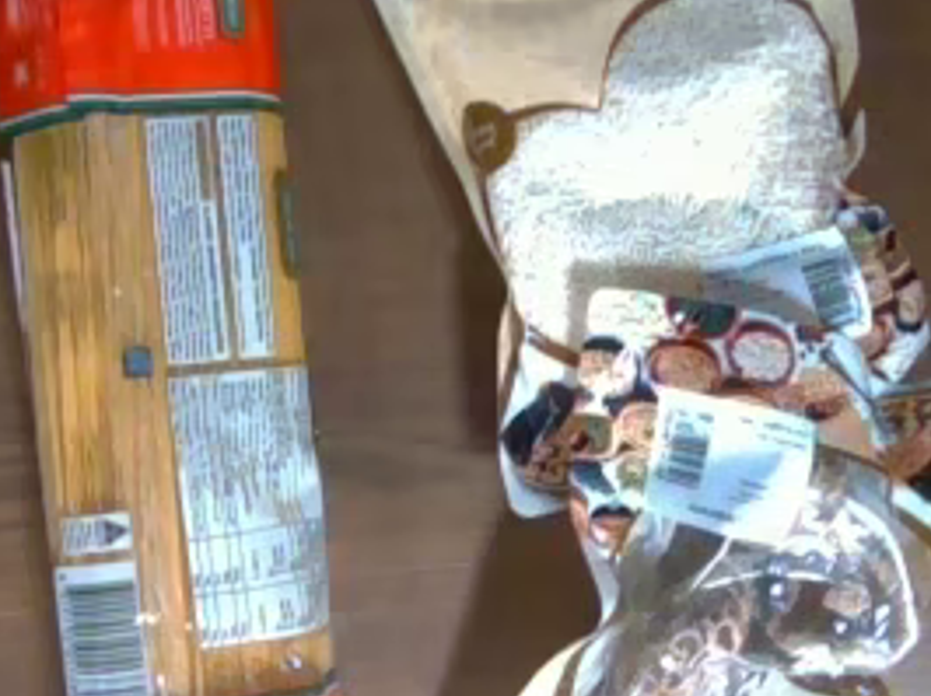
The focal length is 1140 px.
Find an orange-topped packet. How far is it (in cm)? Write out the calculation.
Position in the image: (131, 26)
Edge pixels: (37, 419), (305, 397)
Span in the image = √((305 - 37)² + (419 - 397)²) = 269 px
Physical span ≈ 8.0 cm
Distance from the camera = focal length × physical span / span in the image = 1140 × 8.0 / 269 = 33.9 cm
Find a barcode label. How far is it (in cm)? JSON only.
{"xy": [99, 634], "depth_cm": 33.0}
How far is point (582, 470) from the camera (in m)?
0.350
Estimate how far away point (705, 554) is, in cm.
34.1
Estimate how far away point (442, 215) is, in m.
0.383
